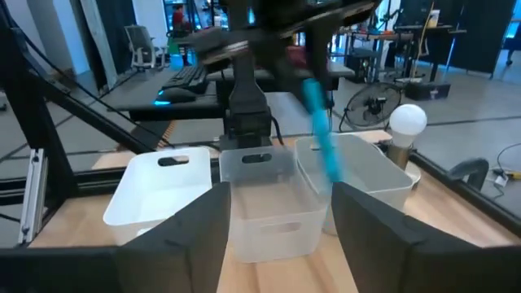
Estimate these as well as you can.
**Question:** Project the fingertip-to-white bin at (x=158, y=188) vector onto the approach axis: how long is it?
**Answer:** Approximately 34.4 cm.

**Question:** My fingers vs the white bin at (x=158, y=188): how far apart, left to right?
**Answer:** Left by 20.0 cm.

